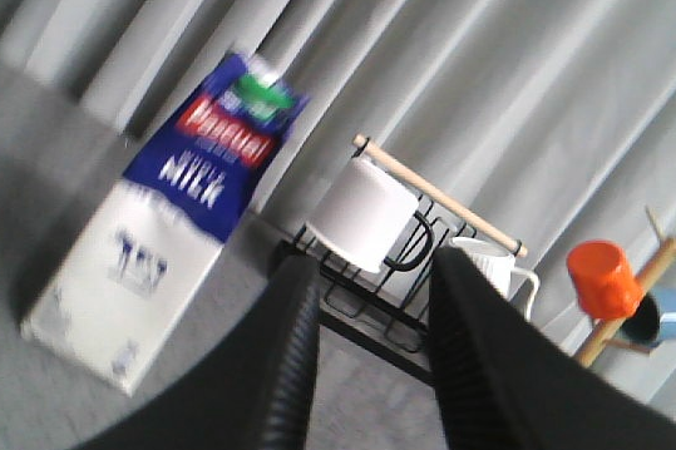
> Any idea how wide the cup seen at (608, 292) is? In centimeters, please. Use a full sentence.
The real-world width of the cup seen at (608, 292) is close to 7.0 centimeters.
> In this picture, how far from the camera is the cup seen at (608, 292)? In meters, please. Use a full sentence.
The cup seen at (608, 292) lies at roughly 0.721 meters from the camera.
